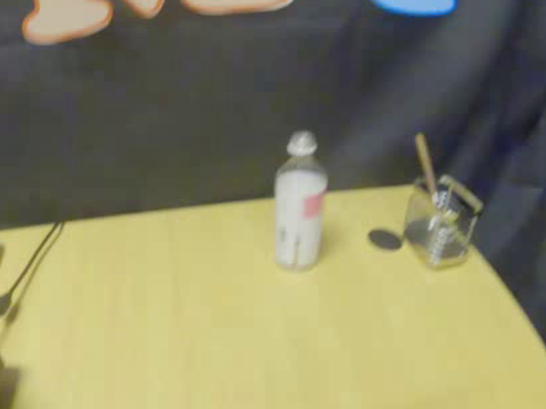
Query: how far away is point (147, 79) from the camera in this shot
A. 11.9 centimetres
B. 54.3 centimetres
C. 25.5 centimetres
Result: B. 54.3 centimetres
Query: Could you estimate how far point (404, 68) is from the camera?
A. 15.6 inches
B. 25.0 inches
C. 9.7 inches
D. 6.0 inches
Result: B. 25.0 inches
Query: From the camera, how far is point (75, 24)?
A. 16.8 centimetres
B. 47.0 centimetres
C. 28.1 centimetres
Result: B. 47.0 centimetres
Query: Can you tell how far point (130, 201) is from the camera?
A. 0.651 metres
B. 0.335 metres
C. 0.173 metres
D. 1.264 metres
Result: A. 0.651 metres
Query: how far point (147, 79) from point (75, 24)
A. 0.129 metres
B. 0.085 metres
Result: A. 0.129 metres
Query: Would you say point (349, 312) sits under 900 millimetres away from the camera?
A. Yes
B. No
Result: A. Yes
